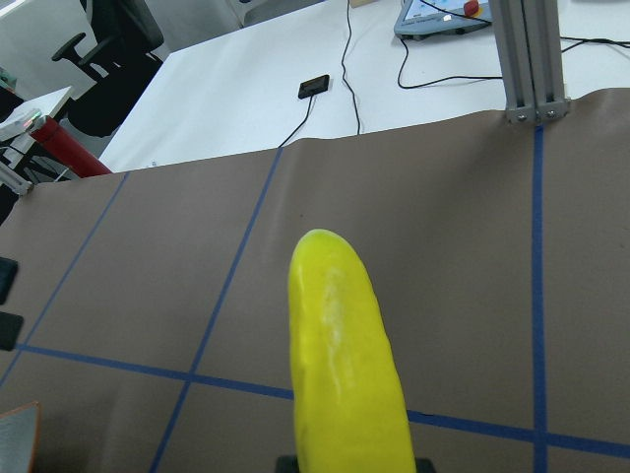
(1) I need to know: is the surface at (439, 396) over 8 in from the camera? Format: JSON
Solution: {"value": true}
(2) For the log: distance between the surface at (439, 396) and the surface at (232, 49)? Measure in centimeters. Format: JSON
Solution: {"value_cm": 123.9}
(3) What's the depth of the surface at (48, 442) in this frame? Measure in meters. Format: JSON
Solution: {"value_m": 0.623}
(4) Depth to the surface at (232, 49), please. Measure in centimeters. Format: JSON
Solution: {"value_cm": 137.4}
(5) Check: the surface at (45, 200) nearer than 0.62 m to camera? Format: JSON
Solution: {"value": false}
